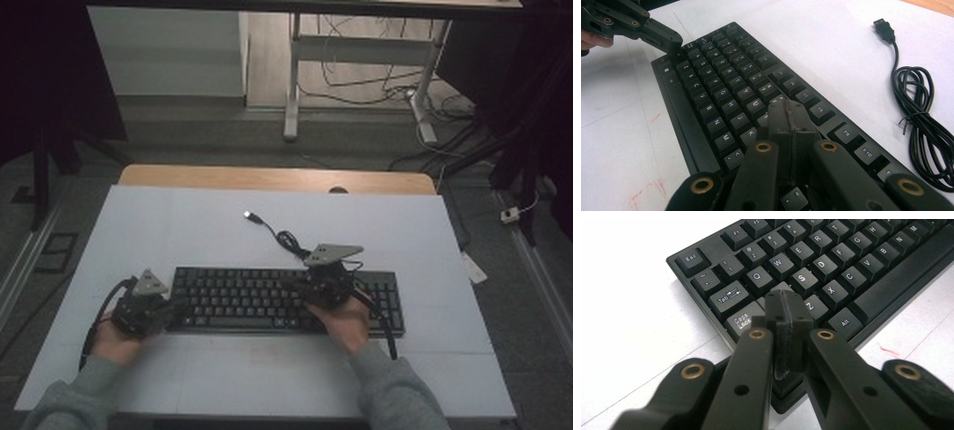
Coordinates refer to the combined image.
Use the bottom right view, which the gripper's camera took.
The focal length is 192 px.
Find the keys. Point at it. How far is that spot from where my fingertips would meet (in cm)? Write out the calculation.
Where the fingertips would meet: pixel (776, 315), depth ≈ 10.8 cm
Keys: pixel (826, 267), depth ≈ 13.1 cm
Forward = object depth - fingertip depth = 13.1 - 10.8 = 2.3 cm
Right of the fingertips ≈ 3.6 cm
Down from the fingertips ≈ -3.4 cm
Distance = √(forward² + right² + down²) = √(2.3² + 3.6² + (-3.4)²) = 5.5 cm
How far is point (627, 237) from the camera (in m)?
0.161
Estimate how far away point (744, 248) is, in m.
0.134
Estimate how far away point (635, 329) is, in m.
0.130
